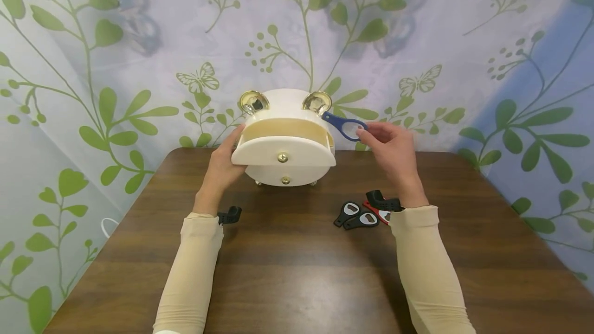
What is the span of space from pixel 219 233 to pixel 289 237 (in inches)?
6.45

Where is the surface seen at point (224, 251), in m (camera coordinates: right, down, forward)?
(-0.149, 0.200, 0.472)

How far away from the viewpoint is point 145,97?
23.77 inches

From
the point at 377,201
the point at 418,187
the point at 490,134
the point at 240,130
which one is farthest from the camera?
the point at 490,134

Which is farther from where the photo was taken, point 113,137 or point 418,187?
point 113,137

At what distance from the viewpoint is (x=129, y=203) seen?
0.586m

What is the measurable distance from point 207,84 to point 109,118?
0.262 metres

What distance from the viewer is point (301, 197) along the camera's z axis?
60.9cm

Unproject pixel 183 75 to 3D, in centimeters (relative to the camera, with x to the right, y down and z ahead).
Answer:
(-30.4, -28.5, 60.4)

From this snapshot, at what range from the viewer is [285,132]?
1.522 feet

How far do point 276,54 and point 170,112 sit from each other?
383 mm

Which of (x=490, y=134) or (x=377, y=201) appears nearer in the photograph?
(x=377, y=201)

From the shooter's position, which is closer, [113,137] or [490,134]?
[113,137]

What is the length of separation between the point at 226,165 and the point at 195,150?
1.334ft

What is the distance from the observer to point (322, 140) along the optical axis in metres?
0.471

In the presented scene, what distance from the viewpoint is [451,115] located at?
65.9 centimetres

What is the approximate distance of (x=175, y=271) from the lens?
36.2 cm

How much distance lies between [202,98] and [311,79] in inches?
13.04

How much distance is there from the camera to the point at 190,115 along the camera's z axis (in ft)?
2.307

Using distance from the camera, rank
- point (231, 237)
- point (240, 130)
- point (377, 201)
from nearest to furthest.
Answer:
1. point (377, 201)
2. point (240, 130)
3. point (231, 237)

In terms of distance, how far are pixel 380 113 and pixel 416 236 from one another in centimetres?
42.3

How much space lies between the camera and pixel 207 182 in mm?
425

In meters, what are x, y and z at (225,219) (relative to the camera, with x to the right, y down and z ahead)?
(-0.135, 0.114, 0.432)
